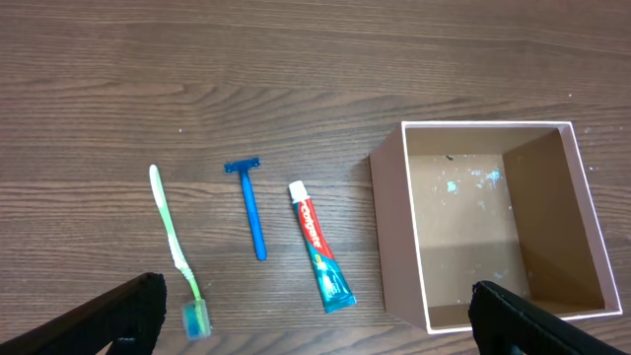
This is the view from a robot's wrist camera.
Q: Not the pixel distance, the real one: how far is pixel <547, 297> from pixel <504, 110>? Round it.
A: Roughly 24 cm in a straight line.
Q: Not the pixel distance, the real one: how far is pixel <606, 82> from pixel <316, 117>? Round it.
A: Roughly 45 cm in a straight line.
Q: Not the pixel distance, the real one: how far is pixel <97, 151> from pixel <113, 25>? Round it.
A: Roughly 17 cm in a straight line.
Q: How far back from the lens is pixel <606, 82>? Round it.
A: That's 48 cm.
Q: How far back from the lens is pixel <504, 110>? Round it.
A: I'd estimate 44 cm.
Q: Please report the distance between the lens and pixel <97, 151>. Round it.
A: Approximately 36 cm.
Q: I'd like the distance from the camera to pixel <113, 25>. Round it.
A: 40 cm, roughly.
